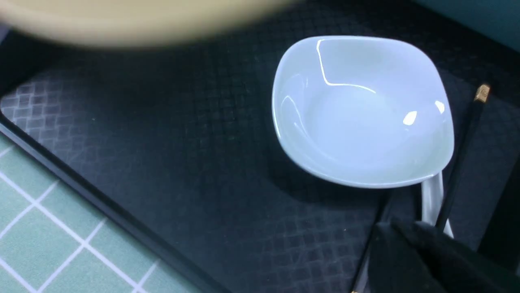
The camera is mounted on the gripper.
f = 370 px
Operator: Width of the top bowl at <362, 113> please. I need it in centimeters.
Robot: That'd be about 13.2 cm.
